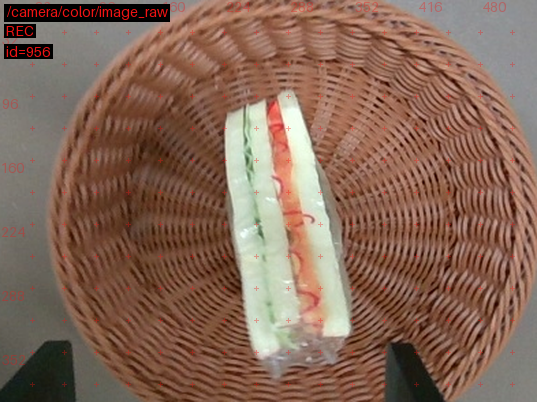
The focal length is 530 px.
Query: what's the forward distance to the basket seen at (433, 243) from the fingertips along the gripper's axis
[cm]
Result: Approx. 19.0 centimeters
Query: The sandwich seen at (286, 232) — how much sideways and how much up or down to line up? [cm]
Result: 2.0 centimeters to the right, then 0.9 centimeters up
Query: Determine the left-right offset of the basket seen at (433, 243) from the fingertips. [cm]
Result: 12.1 centimeters to the right
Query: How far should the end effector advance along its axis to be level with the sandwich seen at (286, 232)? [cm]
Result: Approx. 10.9 centimeters
